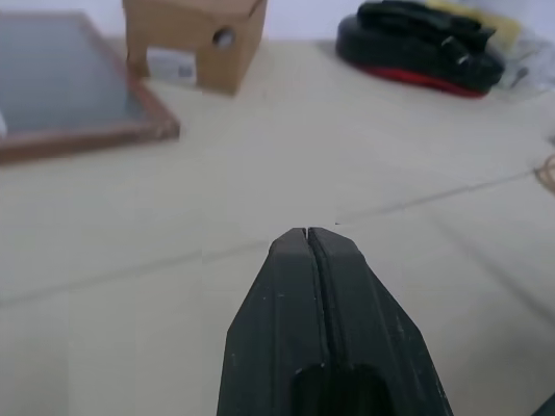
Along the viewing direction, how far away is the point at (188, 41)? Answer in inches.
~15.5 inches
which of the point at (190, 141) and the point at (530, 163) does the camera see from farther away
The point at (530, 163)
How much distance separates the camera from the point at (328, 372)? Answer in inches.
~2.3 inches
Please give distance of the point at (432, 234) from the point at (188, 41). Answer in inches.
~11.2 inches
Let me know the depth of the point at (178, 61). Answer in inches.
~16.0 inches
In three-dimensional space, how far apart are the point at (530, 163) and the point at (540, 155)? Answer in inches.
~1.5 inches
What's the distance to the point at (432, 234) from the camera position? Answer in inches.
~12.1 inches
